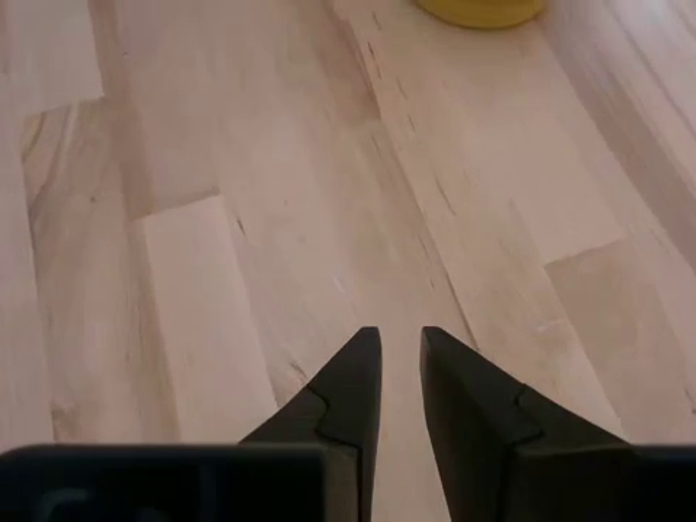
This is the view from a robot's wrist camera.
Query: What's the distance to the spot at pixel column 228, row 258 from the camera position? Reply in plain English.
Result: Roughly 226 millimeters.
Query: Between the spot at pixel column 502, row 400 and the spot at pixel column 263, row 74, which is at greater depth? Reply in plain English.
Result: The spot at pixel column 263, row 74 is deeper.
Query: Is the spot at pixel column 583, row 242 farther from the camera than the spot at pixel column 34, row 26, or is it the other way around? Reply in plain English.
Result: My answer is the spot at pixel column 34, row 26.
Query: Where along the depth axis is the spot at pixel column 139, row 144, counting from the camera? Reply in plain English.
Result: Around 248 millimeters.
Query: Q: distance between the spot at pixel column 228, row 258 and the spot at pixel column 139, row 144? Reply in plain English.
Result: 82 millimeters or so.
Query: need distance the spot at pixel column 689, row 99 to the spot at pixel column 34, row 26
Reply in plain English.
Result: Just about 378 millimeters.
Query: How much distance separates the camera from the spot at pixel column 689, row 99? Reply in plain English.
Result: Close to 259 millimeters.
